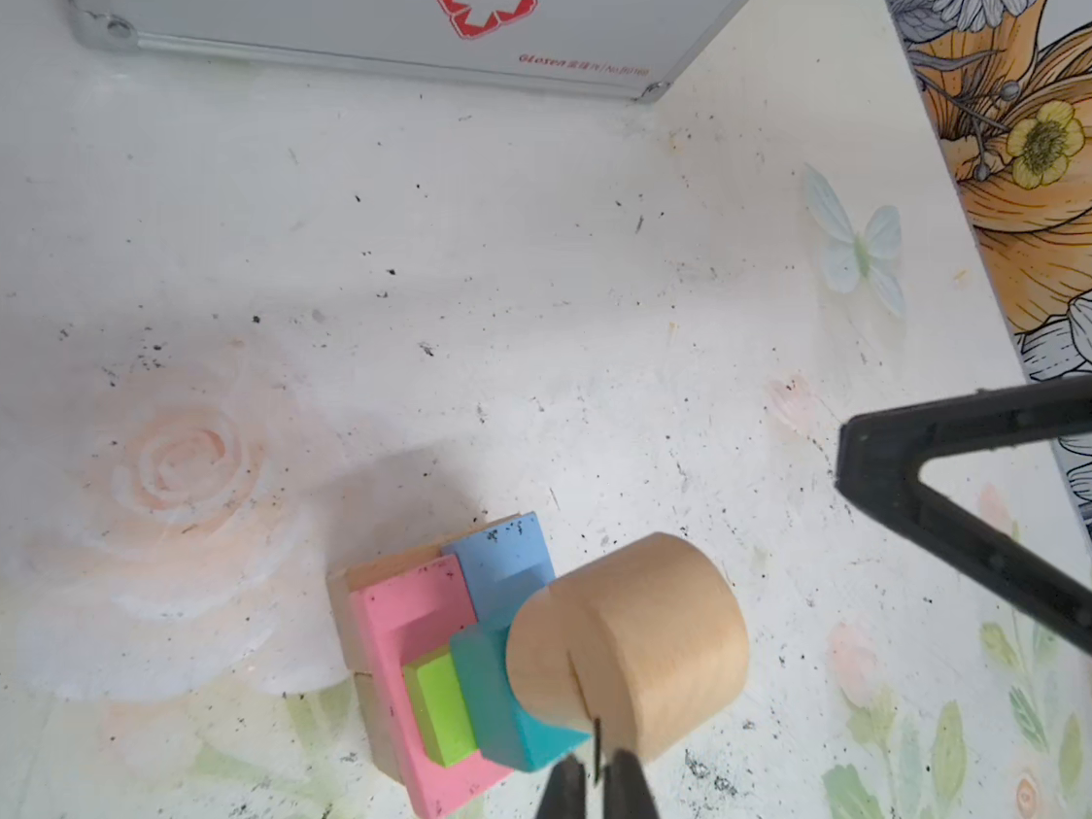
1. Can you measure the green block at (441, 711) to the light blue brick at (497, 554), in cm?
roughly 4.6 cm
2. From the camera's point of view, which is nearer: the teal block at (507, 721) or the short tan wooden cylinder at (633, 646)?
the short tan wooden cylinder
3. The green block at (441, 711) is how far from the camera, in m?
roughly 0.166 m
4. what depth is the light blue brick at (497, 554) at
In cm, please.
roughly 19.8 cm
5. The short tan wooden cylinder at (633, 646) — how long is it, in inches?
roughly 1.9 in
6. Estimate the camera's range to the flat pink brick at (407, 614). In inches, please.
roughly 7.1 in
